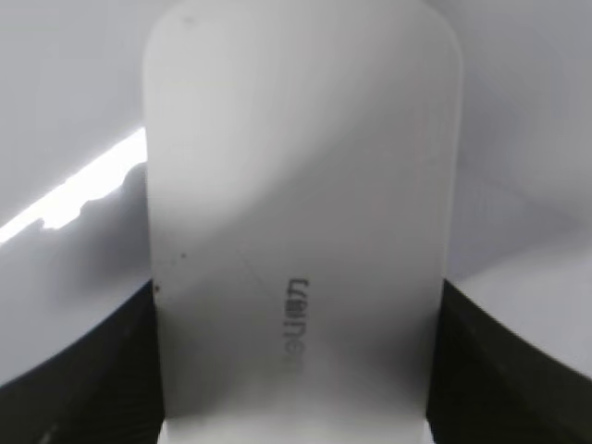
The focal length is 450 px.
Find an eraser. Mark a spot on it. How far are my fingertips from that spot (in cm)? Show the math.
Where the fingertips would meet: at (293, 300), depth ≈ 12.1 cm
Eraser: at (296, 185), depth ≈ 8.8 cm
Forward = object depth - fingertip depth = 8.8 - 12.1 = -3.3 cm
Right of the fingertips ≈ 0.1 cm
Down from the fingertips ≈ -2.9 cm
Straight-line distance = √(forward² + right² + down²) = √((-3.3)² + 0.1² + (-2.9)²) = 4.4 cm
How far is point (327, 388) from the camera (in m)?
0.10
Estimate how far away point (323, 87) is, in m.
0.09
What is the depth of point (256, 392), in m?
0.10
